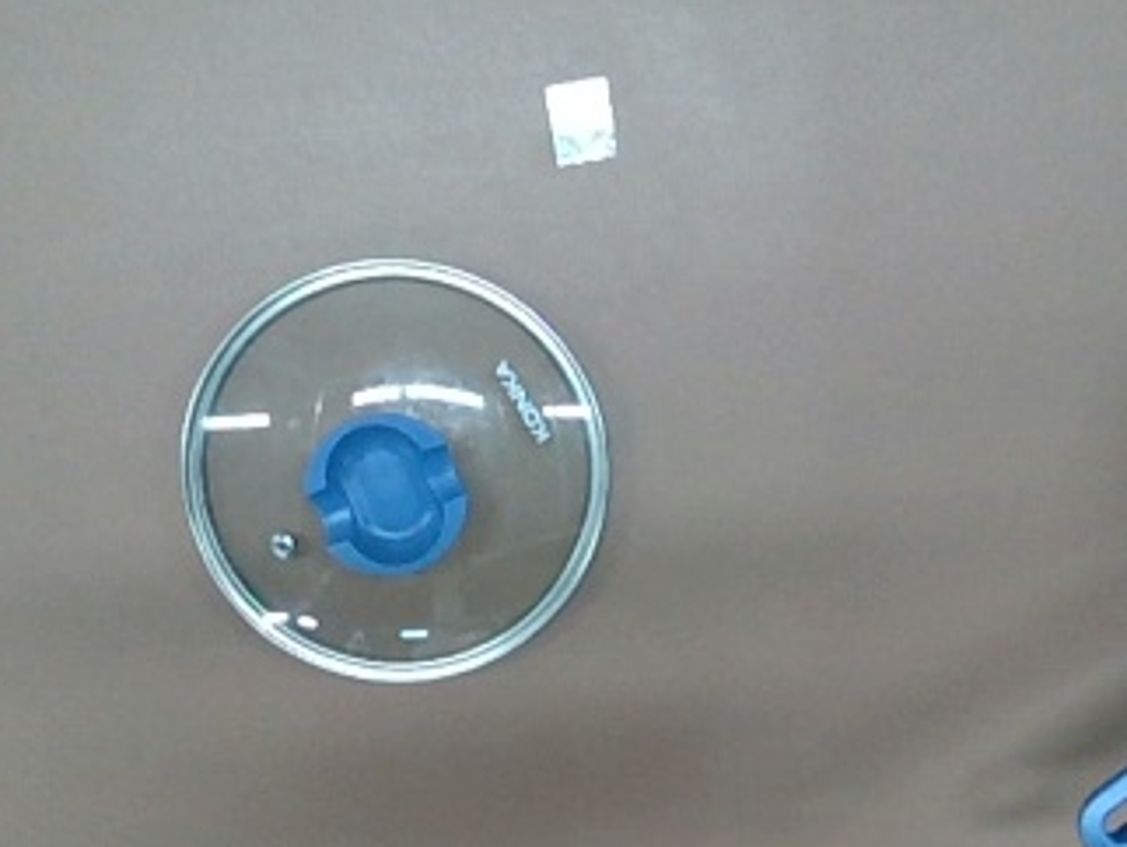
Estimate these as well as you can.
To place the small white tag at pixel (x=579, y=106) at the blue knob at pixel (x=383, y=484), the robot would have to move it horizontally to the left in the image.
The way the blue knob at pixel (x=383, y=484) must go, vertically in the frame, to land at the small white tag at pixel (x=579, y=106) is up.
